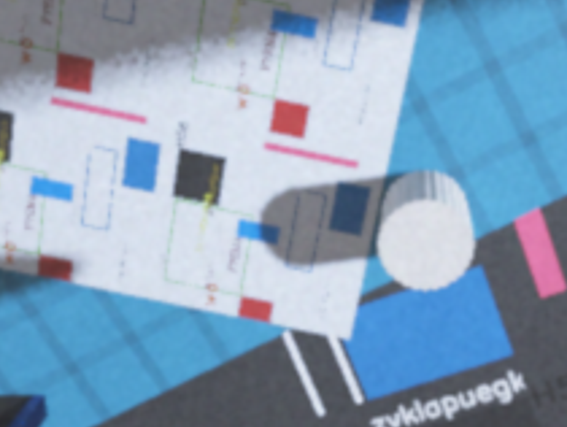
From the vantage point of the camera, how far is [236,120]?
0.825 ft

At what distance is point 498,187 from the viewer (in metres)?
0.246

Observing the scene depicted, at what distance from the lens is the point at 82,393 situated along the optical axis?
0.943 feet

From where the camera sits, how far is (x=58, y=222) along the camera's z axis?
270 millimetres

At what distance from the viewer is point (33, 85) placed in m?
0.257

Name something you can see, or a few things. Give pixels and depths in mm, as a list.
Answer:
- cap [425, 231]: 223 mm

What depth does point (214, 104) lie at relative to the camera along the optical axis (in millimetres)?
251
